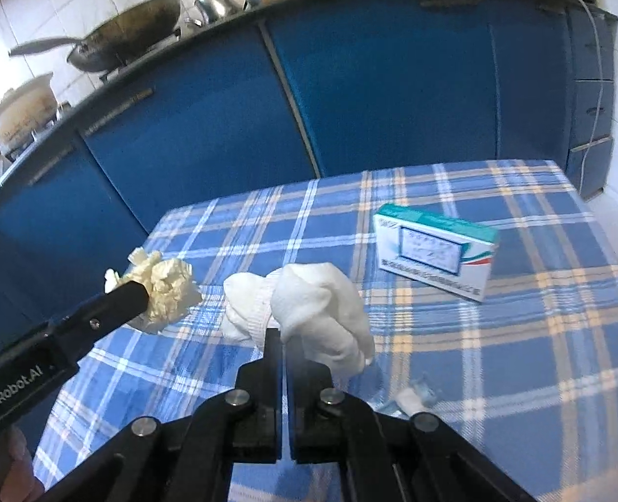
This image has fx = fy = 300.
1. If you measured straight from point <402, 15> to point <160, 15> with a ruler, what would you get? Use centimetres. No need to be exact. Use a full sentence.
Point <402, 15> and point <160, 15> are 51 cm apart.
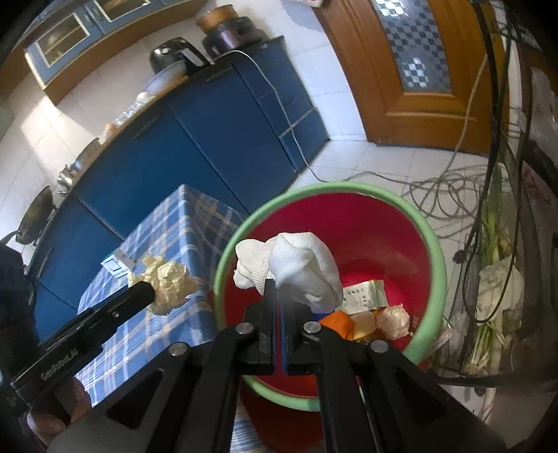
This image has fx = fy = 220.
2. If you measured straight from point <291, 323> to point <322, 180> with a ruler, what would you get? Use centimetres. No need to be exact. Use a full sentence.
Point <291, 323> and point <322, 180> are 111 cm apart.
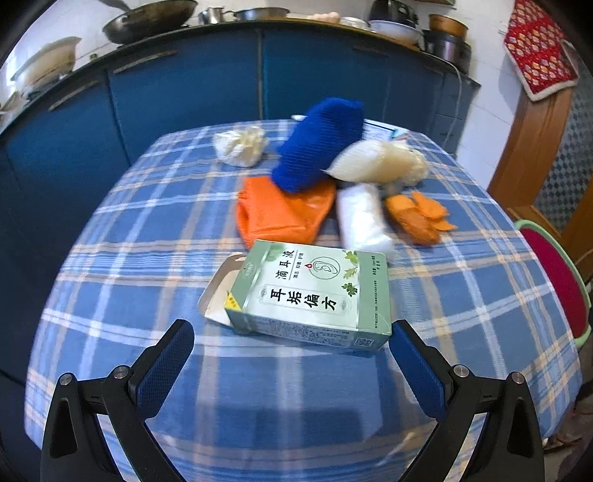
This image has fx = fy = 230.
3. If you measured straight from point <217, 220> to point <468, 136> with a ruler, what would you get? Use centimetres. No need to be exact. Use a full sentence.
Point <217, 220> and point <468, 136> are 151 cm apart.
